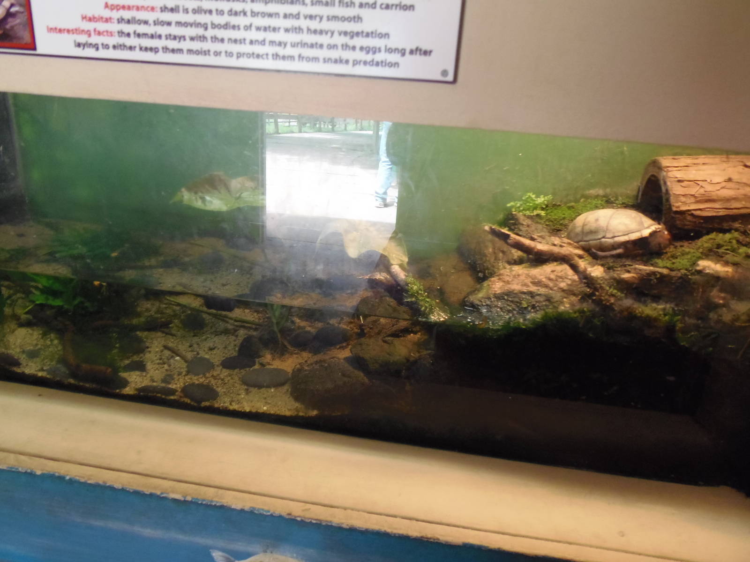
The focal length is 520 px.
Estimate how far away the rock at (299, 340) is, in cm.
75.2
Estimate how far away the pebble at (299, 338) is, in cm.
75.2
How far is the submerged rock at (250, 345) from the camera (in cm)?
74.8
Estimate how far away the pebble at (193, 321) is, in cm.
81.9
